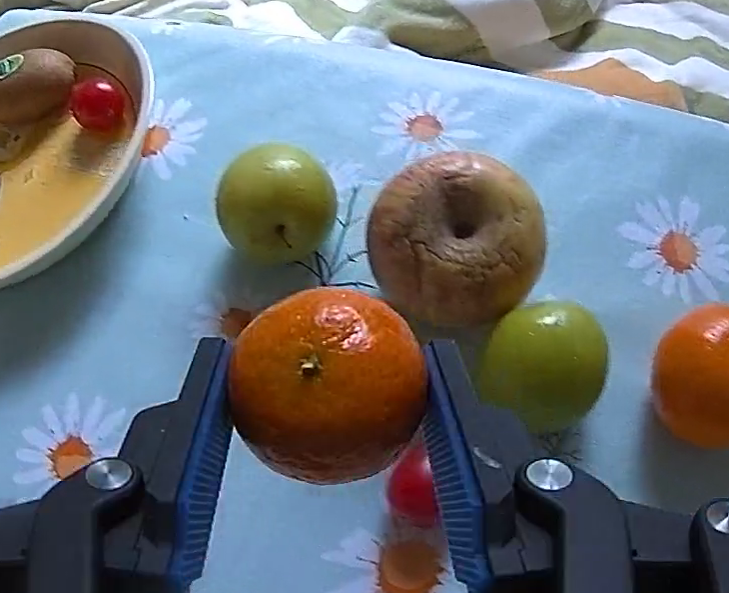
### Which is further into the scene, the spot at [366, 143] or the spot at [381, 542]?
The spot at [366, 143].

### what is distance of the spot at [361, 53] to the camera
348 mm.

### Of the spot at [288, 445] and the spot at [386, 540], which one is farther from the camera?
The spot at [386, 540].

